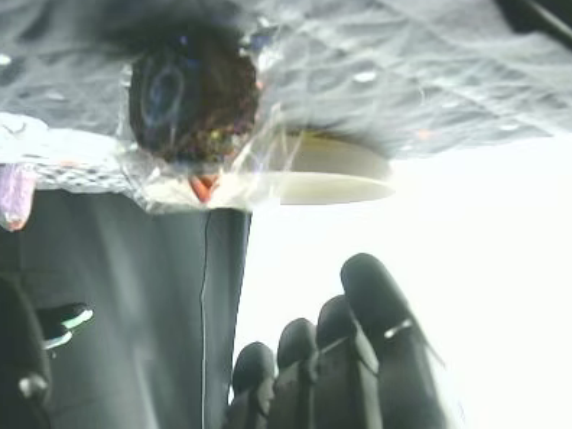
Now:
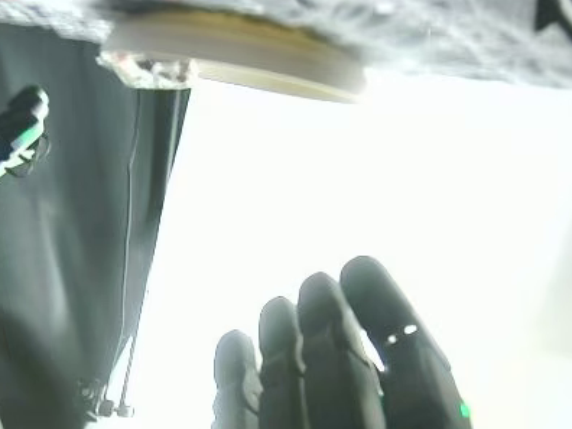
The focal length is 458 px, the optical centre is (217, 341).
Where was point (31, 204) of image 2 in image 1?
[126, 351]
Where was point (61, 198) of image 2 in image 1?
[148, 338]
